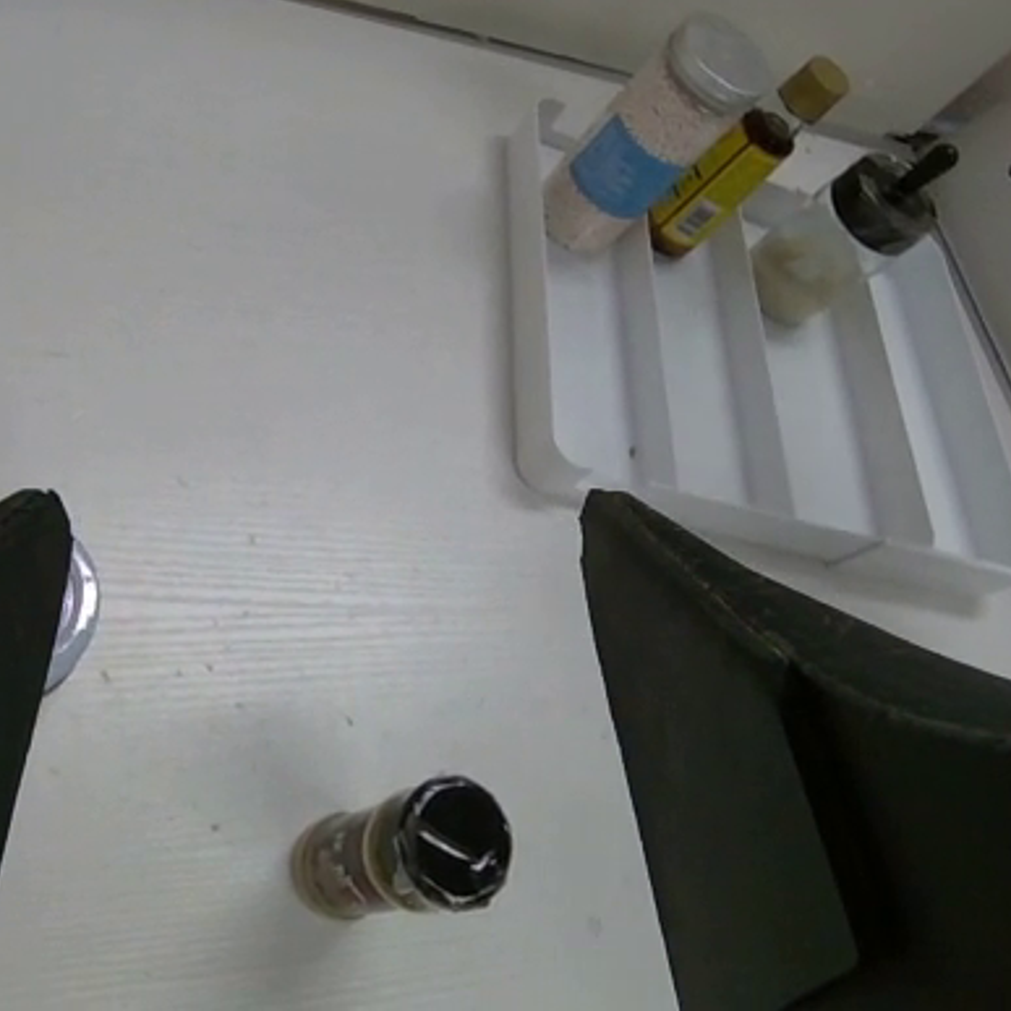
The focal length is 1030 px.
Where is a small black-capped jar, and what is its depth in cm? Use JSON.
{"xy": [408, 850], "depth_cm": 32.1}
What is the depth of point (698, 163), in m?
0.627
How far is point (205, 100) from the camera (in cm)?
57.5
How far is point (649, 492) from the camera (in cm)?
54.0
